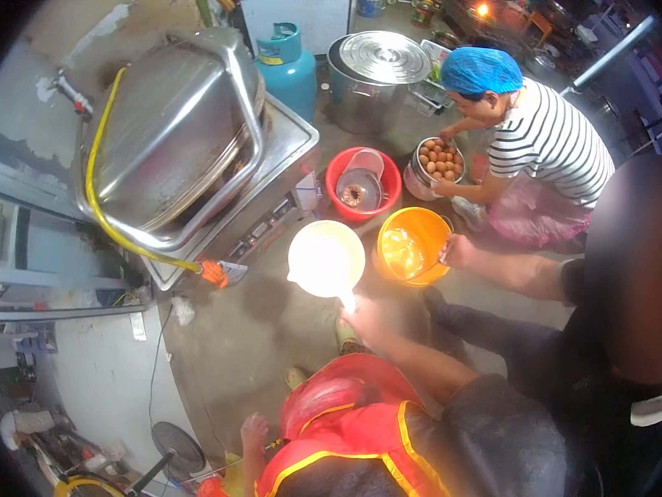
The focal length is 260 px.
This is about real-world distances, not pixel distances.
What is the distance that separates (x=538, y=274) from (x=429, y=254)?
67.1 cm

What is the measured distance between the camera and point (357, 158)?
3.698ft

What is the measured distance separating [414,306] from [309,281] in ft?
2.90

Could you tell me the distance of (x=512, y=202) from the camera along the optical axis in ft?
2.84

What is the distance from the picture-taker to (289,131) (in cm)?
67.1

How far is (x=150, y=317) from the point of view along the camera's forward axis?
119.4 centimetres

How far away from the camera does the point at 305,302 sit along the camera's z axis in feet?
3.96

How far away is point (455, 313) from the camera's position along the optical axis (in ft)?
3.57

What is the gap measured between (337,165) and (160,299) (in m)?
1.21

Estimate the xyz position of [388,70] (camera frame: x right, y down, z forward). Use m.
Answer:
(0.267, -0.865, 0.986)

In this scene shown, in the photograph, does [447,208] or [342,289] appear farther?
[447,208]

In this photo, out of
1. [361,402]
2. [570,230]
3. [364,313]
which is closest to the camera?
[361,402]

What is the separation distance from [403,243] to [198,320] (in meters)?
1.19

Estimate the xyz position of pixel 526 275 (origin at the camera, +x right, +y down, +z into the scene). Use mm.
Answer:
(478, 65, 486)

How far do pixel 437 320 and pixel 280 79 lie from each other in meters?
1.42

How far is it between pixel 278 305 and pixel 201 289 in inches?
17.63

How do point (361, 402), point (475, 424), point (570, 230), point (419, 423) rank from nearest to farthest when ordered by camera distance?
point (475, 424) → point (419, 423) → point (361, 402) → point (570, 230)

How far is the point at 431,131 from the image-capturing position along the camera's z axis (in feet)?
4.66

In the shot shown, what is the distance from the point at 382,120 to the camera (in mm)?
1372

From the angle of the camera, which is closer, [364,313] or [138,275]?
[364,313]

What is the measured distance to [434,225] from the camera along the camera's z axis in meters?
1.00

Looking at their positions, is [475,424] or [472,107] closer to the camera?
[475,424]

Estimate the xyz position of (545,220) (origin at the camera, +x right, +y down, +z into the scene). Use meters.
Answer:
(0.732, -0.099, 0.634)
